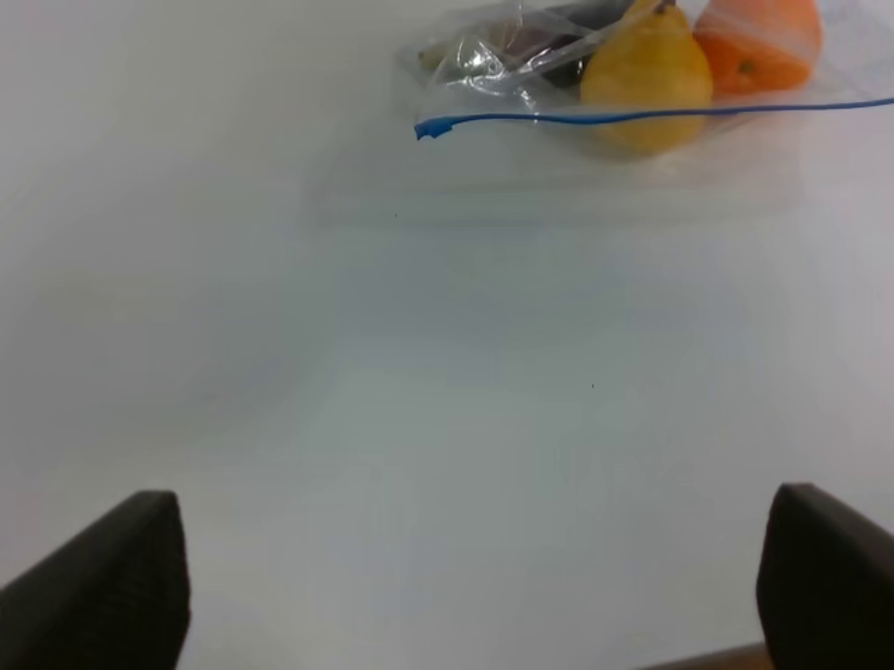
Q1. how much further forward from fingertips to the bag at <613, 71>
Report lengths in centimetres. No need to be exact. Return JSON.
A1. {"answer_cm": 42}

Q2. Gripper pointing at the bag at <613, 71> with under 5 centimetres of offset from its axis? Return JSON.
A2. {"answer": false}

